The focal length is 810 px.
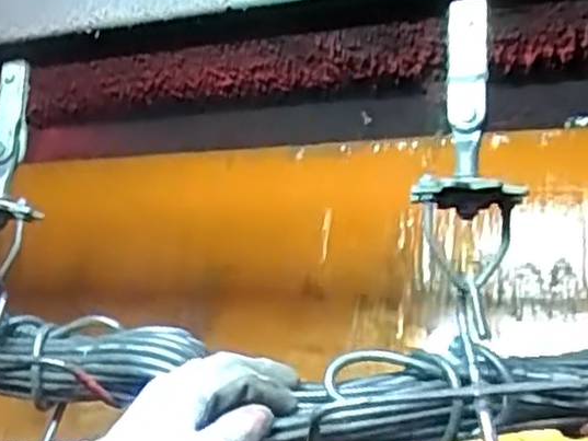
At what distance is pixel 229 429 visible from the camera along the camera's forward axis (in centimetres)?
51.6

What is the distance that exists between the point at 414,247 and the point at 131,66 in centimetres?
63.0

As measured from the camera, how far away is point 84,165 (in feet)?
5.09

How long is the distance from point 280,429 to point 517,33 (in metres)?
0.87

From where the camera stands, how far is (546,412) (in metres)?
0.58

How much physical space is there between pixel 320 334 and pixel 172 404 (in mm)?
895

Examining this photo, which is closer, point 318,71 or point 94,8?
point 94,8

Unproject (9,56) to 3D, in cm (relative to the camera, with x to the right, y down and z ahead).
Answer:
(-25.2, -14.5, 70.6)

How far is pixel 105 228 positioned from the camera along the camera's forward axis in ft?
5.19

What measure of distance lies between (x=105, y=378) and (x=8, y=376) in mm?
98

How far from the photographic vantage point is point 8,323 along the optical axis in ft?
2.37

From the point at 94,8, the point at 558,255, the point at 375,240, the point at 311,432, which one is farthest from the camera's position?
the point at 375,240

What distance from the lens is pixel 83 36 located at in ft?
2.21

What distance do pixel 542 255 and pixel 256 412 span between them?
86.4cm

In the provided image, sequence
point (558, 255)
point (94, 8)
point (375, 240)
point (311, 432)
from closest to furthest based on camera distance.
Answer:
point (311, 432) < point (94, 8) < point (558, 255) < point (375, 240)

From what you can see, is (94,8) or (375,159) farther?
(375,159)

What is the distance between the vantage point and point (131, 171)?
151.6 centimetres

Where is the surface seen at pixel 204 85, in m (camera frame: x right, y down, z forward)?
(-0.173, -0.259, 1.555)

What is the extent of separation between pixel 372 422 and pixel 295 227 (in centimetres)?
87.4

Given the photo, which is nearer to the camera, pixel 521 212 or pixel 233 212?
pixel 521 212

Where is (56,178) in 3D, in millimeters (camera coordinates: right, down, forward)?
(-471, -82, 1589)

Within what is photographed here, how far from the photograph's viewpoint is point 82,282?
5.370ft

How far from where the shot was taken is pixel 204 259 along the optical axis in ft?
4.94
